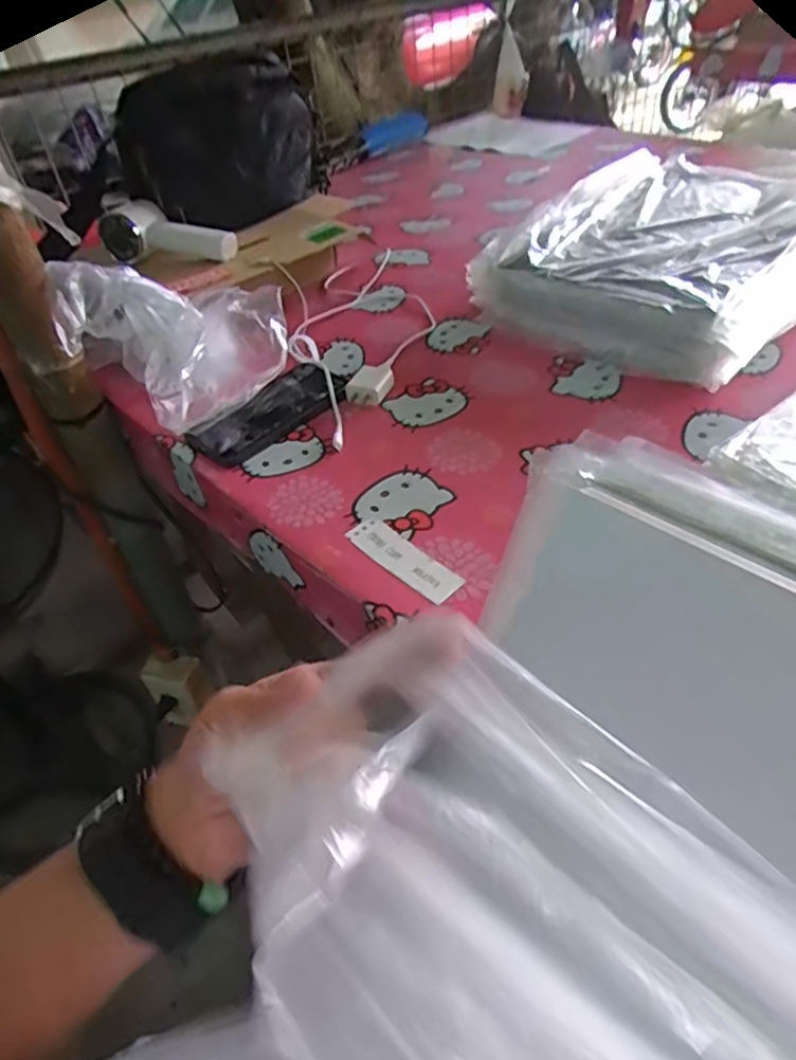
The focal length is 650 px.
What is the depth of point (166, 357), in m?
0.60
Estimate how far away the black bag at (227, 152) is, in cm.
83.3
